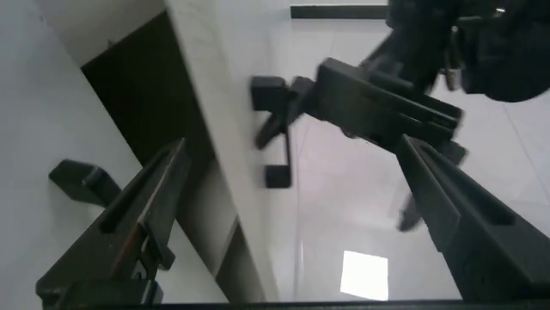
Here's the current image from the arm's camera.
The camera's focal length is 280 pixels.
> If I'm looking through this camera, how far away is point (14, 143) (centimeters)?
12.0 cm
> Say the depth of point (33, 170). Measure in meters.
0.129 m
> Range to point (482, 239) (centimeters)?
7.6 cm
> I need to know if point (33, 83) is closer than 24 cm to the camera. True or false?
True
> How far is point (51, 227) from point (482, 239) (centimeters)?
18.1 cm
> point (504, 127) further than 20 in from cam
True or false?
True
